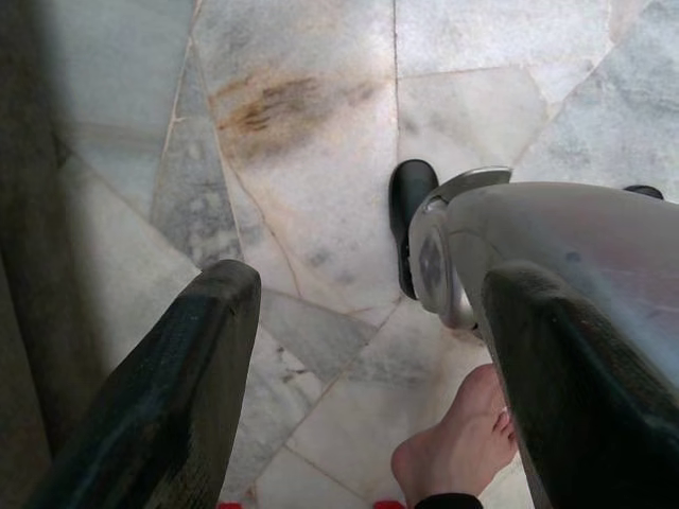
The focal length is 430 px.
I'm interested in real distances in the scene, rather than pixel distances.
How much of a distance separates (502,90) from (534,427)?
0.582 metres

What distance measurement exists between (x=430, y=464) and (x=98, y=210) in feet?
1.891

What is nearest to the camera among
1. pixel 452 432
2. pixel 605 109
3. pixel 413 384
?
pixel 452 432

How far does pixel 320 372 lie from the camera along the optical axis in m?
0.673

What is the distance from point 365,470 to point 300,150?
518 mm

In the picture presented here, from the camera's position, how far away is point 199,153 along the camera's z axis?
61.6 centimetres

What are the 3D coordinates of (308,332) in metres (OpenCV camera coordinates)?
(-0.052, 0.120, 0.660)

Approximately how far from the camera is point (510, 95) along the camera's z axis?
1.885 feet

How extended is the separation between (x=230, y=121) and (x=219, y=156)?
52mm

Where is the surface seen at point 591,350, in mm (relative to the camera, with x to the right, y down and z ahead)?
(37, 14, 64)

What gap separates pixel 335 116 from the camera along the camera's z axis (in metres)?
0.593

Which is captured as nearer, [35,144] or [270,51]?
[35,144]

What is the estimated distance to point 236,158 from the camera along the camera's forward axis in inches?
24.15

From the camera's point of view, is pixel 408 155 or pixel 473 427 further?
pixel 408 155

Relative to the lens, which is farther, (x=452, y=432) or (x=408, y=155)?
(x=408, y=155)

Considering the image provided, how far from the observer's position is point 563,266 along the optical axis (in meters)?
0.136

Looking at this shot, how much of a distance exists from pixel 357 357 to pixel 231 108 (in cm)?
40.7

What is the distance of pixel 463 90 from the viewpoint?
1.892ft

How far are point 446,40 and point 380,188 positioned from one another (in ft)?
0.689

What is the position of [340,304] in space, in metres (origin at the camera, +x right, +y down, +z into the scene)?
(-0.004, 0.076, 0.647)

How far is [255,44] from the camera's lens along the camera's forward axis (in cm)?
58.2

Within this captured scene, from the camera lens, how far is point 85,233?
0.655m

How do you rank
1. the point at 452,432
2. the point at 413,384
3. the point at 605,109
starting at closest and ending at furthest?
the point at 452,432, the point at 605,109, the point at 413,384
